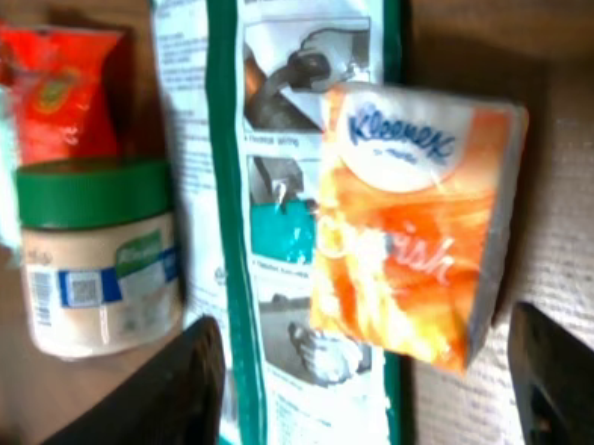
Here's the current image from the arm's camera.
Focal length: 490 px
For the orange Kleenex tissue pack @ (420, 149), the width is 0.05 m.
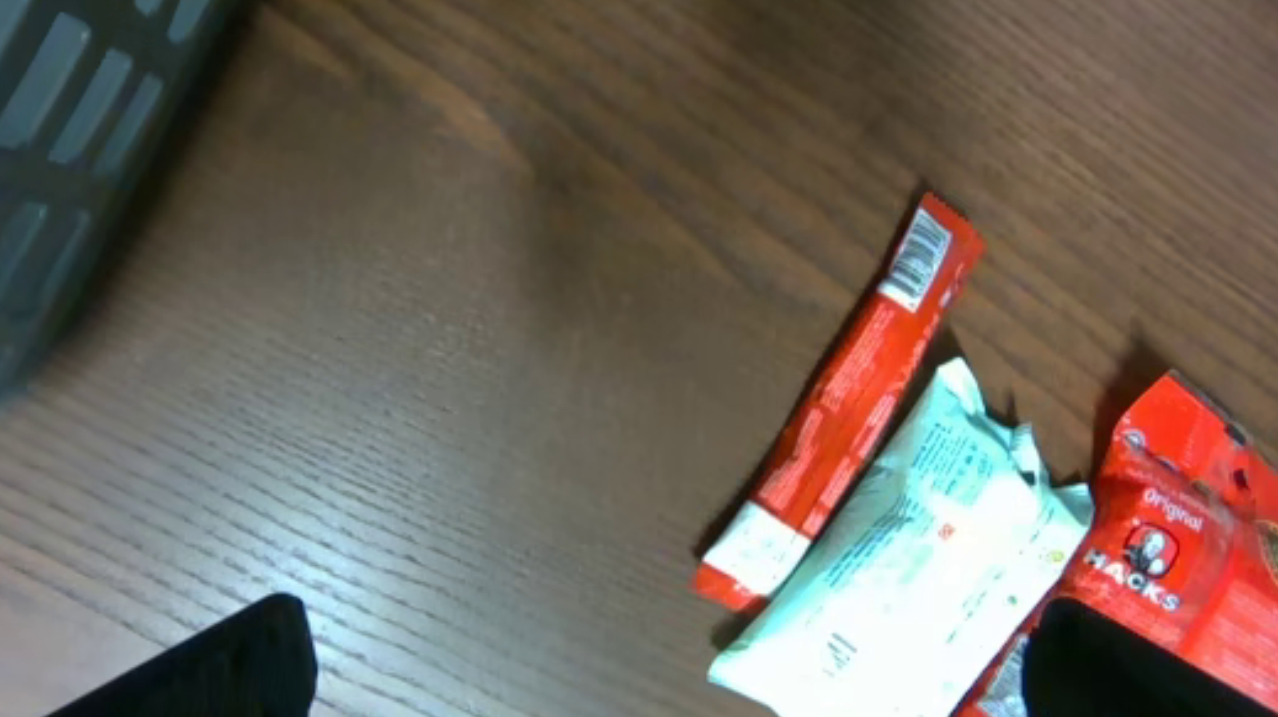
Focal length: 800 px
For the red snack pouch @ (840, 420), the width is 0.03 m.
